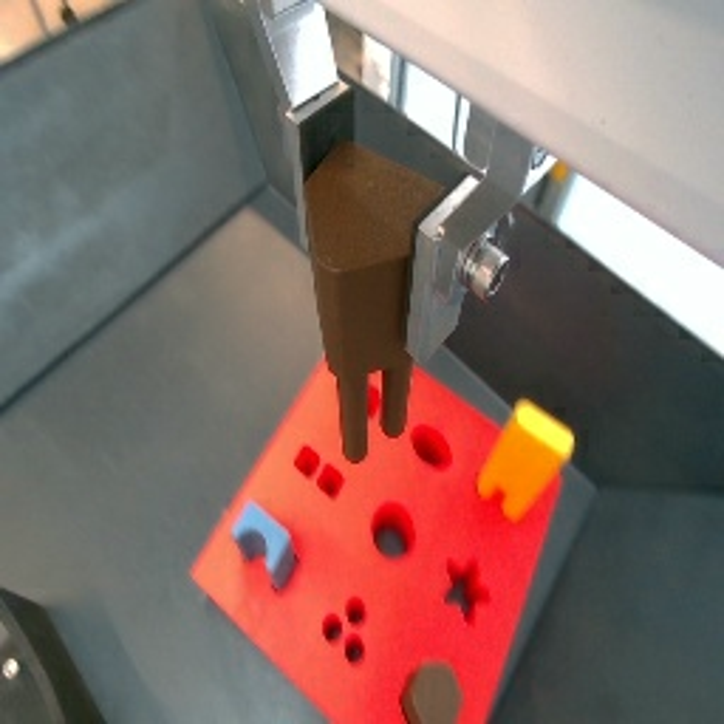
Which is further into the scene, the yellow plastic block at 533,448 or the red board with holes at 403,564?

red board with holes

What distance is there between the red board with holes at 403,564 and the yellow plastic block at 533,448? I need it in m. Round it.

0.13

